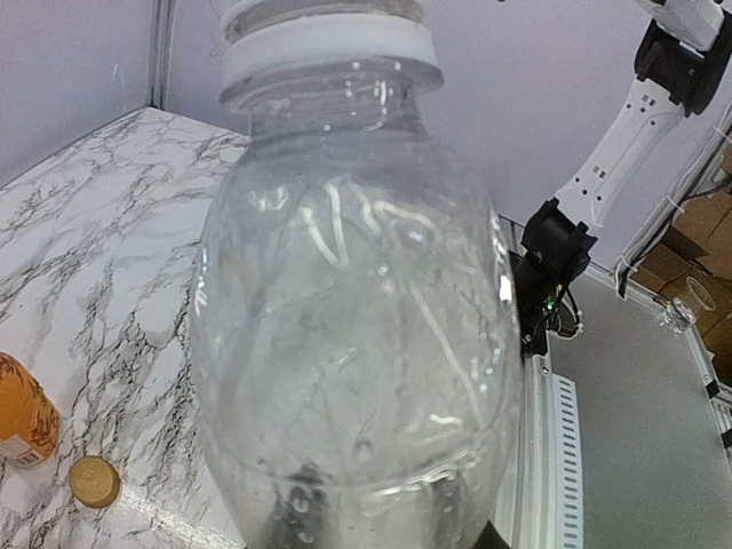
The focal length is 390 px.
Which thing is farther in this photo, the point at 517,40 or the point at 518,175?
the point at 518,175

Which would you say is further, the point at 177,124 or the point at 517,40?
the point at 177,124

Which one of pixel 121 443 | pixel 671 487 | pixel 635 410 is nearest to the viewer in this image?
pixel 121 443

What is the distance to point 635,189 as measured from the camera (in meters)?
0.569

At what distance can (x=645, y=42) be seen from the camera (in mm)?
292

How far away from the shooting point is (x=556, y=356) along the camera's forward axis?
0.460 metres

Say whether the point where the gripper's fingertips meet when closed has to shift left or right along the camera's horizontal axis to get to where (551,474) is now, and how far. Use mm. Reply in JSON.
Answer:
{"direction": "right", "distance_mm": 182}

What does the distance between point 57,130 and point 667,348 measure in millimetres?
1135

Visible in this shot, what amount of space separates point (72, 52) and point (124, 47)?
124mm

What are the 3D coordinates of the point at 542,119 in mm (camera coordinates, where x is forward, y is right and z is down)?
(556, 279, -267)

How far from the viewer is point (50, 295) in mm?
301

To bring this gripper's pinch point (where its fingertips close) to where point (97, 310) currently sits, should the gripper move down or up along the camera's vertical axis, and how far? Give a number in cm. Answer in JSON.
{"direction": "up", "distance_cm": 2.5}

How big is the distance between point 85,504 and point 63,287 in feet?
0.740

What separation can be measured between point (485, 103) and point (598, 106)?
0.634 ft

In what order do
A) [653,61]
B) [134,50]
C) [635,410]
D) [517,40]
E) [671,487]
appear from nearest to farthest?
[653,61] → [671,487] → [635,410] → [517,40] → [134,50]

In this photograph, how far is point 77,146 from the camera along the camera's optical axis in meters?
0.477

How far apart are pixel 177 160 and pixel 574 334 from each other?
64.4cm

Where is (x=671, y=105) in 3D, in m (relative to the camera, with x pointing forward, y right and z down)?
(0.292, 0.314, -0.185)

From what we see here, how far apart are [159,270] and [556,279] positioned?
0.480 m

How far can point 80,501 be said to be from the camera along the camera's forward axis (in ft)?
0.633

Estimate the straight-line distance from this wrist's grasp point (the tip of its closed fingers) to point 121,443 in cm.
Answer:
25.7

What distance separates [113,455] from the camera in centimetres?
23.1

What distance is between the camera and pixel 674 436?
415mm

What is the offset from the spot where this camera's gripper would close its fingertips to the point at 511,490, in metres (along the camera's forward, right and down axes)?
(0.219, 0.129, 0.142)

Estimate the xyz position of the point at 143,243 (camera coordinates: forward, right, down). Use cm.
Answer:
(38.8, -26.3, -4.5)

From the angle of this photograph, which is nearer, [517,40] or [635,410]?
[635,410]

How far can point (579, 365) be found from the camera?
0.459 metres
